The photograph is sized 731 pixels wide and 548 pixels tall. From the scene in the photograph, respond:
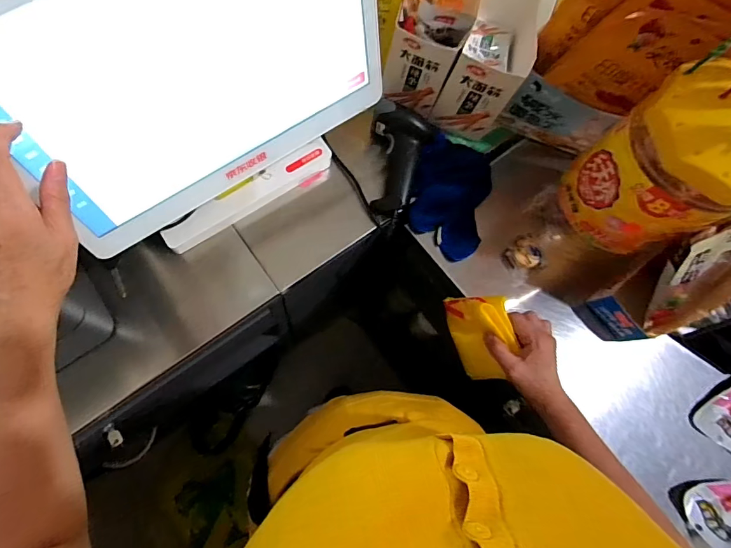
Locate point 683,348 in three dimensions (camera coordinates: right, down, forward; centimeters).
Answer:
(41.8, 10.0, 60.2)

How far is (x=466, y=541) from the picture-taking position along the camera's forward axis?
8.49 inches

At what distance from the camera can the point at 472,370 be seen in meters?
0.563

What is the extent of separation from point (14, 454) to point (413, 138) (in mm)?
541

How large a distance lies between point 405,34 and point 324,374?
989 millimetres

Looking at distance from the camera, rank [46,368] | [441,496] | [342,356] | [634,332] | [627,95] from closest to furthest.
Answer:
[441,496] < [46,368] < [627,95] < [634,332] < [342,356]

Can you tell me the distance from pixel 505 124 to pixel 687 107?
0.829ft

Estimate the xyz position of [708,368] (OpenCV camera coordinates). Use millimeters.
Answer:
(451, 126, 606)

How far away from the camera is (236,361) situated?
85.2 centimetres

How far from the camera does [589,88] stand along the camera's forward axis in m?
0.519

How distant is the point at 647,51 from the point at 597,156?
10.8 centimetres

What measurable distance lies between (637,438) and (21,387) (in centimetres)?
66.7

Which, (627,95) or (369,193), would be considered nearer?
(627,95)

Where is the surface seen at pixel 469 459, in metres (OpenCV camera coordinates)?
(0.061, 0.112, 0.258)

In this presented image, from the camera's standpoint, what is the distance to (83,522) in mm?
310

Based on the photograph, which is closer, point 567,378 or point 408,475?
point 408,475

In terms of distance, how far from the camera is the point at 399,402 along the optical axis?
18.23 inches

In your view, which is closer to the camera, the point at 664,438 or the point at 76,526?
the point at 76,526

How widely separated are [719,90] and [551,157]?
244 mm

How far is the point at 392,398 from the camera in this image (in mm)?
473

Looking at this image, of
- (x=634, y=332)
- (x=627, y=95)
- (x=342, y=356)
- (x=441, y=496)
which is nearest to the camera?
(x=441, y=496)

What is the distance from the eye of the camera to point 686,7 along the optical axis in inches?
17.16

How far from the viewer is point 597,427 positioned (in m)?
0.574
